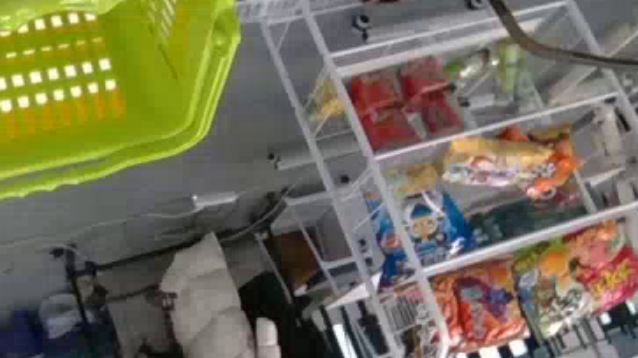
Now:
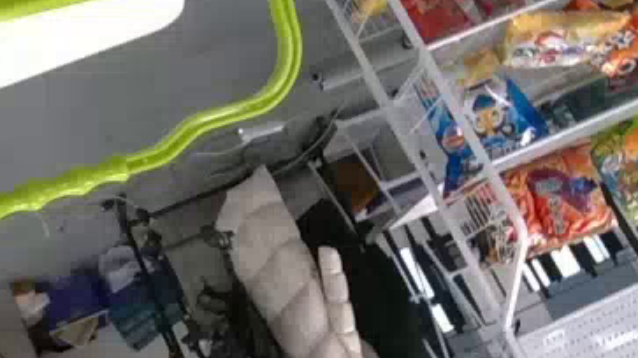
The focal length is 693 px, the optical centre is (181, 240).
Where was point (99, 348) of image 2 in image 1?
out of view
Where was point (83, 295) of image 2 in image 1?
[20, 338]
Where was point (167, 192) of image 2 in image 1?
[117, 246]
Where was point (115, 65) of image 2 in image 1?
hidden
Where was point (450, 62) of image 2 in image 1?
[395, 171]
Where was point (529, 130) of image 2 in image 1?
[459, 240]
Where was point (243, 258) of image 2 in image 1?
[183, 321]
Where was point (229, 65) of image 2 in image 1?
hidden
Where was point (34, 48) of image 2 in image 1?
hidden
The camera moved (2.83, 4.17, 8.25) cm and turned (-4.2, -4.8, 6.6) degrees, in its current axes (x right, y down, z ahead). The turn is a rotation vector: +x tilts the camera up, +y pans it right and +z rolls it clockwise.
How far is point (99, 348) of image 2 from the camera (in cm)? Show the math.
Same point in image 1: out of view, so can't triangulate
Depth by eye ≈ 495.4 cm
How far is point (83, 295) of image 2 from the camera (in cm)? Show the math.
Same point in image 1: (20, 338)
Lens distortion: small
Corrected for the turn = (20, 338) rotated by (4.2, 4.8, -6.6) degrees = (90, 300)
Parallax in x = 90 - 83 = 7 px, too small to triangulate
Depth by eye ≈ 424.0 cm
